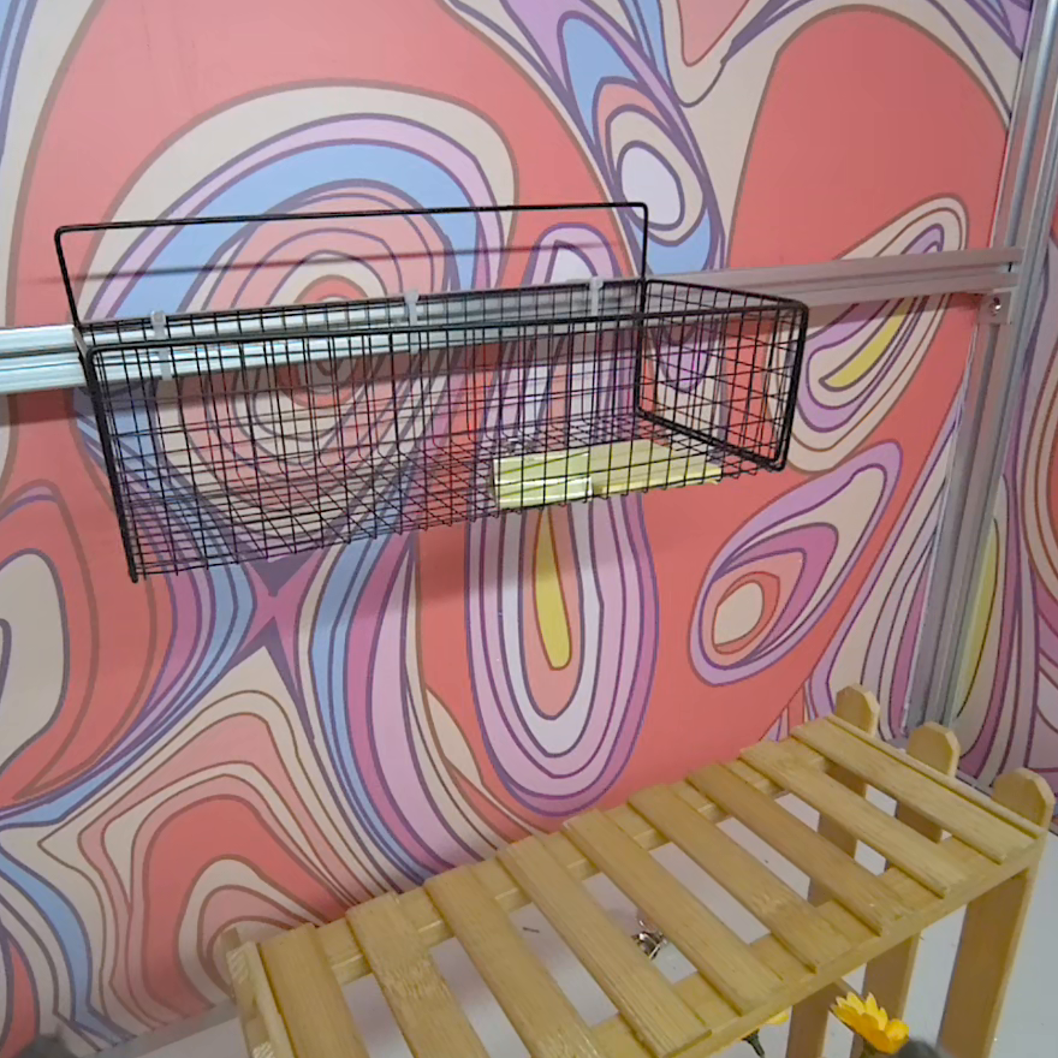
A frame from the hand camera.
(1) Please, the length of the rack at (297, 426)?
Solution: Estimated 40.8 centimetres.
